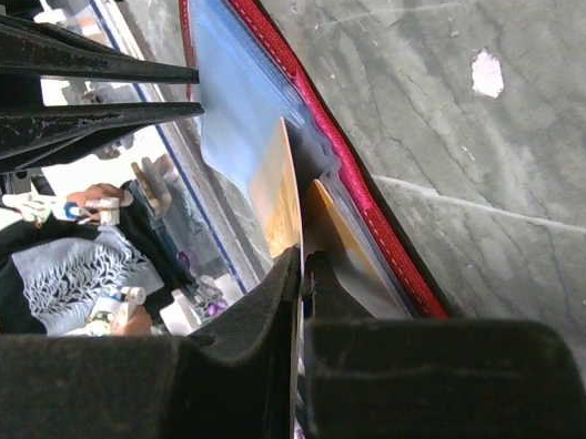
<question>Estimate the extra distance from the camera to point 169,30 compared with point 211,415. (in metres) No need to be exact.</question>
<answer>0.18</answer>
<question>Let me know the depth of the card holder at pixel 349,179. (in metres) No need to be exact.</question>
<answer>0.12</answer>
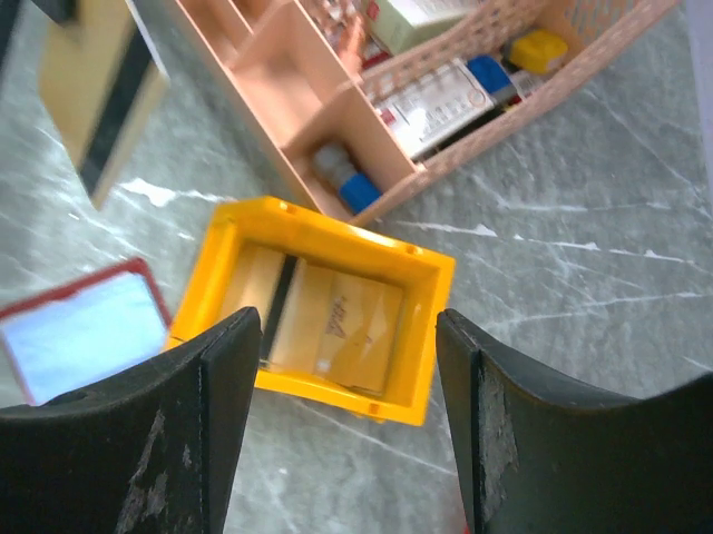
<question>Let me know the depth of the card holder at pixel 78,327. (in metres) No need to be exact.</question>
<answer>0.31</answer>
